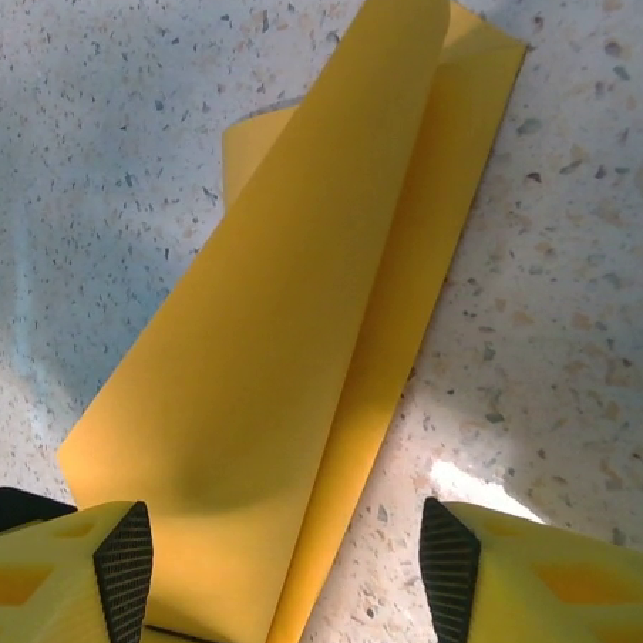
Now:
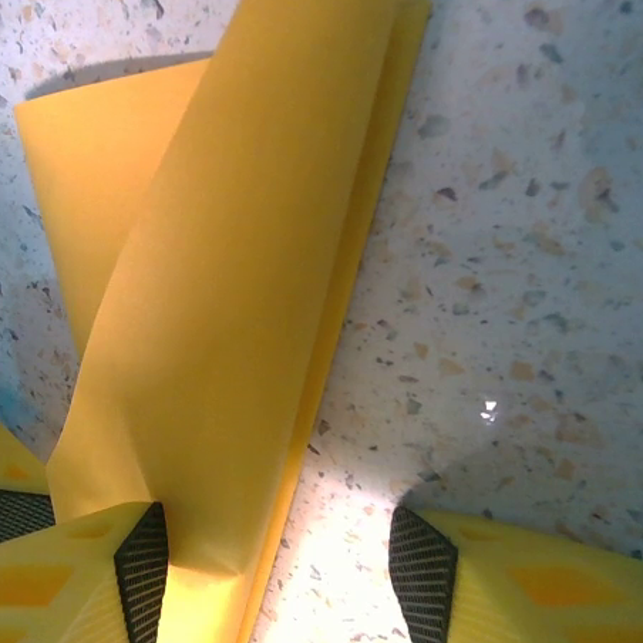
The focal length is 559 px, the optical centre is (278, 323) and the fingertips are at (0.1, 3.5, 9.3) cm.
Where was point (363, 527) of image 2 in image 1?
[432, 467]
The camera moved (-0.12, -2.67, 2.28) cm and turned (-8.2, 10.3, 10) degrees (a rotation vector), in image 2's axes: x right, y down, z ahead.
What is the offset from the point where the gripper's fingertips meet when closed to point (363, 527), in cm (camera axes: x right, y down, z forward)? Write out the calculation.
Same point in image 1: (432, 467)
Lens distortion: small
Without the rotation = (432, 467) rotated by (8.2, -10.3, -10) degrees = (340, 362)
Disparity in y = 362 - 527 = -165 px
Pixels from centre = 362 - 323 = 39 px
Depth = (focal length * move down - pixels from centre * move ahead) / disparity = (559 * (-2.67) - 39 * 2.28) / (-165) = (-1492.53 - 88.92) / (-165) = -1581.45 / (-165) = 9.6 cm
Right of the camera = (x - centre x) * depth / focal length = (363 - 278) * 9.6 / 559 = 1.5 cm
Down from the camera = (y - centre y) * depth / focal length = (527 - 323) * 9.6 / 559 = 3.5 cm
From the fingertips = (right, down, depth) - fingertips = (1.5, 3.5, 9.6) - (0.1, 3.5, 9.3) = (1.4, 0.0, 0.3) cm
Is that point where the fingertips would close? yes
